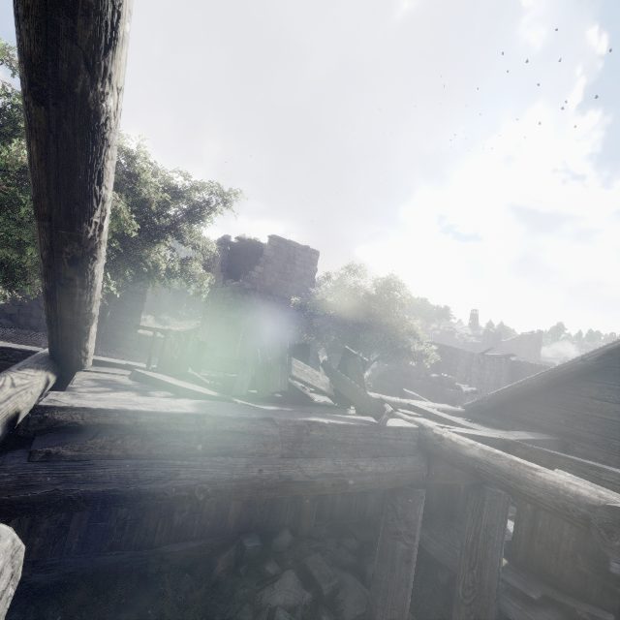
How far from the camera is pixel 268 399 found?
14.9 feet

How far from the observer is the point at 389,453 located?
413cm

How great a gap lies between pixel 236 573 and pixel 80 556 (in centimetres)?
244

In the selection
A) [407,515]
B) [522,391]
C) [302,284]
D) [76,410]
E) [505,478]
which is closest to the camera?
[76,410]

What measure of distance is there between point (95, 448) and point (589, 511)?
439cm

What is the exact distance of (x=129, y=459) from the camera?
2588 millimetres

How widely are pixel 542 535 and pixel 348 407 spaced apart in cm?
572

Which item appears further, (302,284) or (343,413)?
(302,284)

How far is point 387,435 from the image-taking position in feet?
13.4

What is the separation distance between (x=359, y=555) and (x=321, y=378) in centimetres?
511

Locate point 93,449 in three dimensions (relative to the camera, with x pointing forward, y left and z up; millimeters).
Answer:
(2459, 1717, -1103)

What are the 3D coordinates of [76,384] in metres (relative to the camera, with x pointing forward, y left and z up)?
(3.43, 2.59, -0.82)

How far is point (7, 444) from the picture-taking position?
2.27 meters

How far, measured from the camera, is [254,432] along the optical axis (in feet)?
10.3

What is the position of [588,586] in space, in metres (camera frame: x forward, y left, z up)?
(6.08, -5.46, -5.43)

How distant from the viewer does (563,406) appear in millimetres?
6988

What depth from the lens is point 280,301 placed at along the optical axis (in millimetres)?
21641

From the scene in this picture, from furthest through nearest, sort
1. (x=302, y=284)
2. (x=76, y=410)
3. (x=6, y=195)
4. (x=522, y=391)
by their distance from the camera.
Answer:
(x=302, y=284) → (x=522, y=391) → (x=6, y=195) → (x=76, y=410)

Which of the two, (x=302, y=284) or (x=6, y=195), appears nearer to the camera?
(x=6, y=195)

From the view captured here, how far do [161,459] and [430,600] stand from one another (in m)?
6.74

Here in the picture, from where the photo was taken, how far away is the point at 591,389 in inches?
262

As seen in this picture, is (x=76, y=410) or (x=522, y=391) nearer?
(x=76, y=410)

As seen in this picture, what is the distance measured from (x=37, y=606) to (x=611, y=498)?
710 cm
